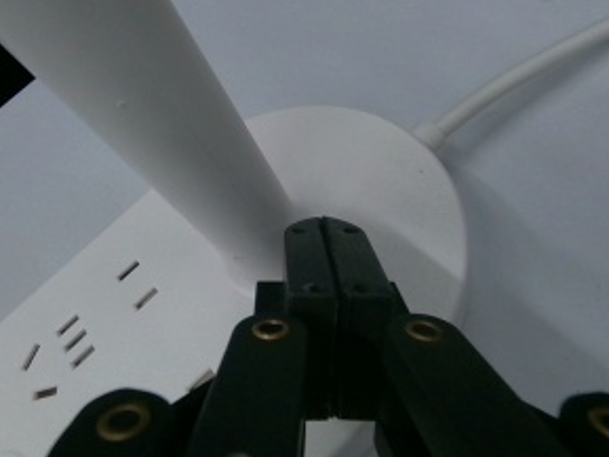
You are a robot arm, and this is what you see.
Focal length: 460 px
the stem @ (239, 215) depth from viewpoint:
97 mm.
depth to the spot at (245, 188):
92 mm.
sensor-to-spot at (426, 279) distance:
111 mm.
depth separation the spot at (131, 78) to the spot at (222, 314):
59 mm.
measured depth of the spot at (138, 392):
59 mm.
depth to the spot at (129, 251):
142 mm.
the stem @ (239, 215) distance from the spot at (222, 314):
37 mm.
